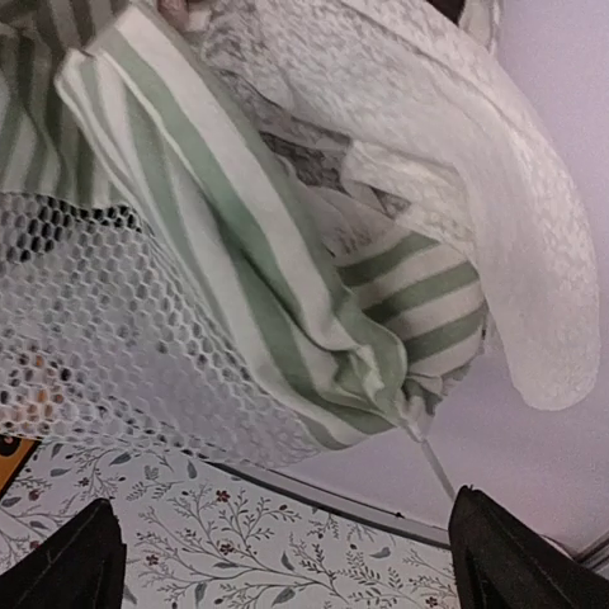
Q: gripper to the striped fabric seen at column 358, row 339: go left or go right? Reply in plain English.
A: Right, judging by the image.
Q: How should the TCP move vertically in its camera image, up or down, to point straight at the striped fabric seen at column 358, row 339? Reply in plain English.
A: Move the hand up.
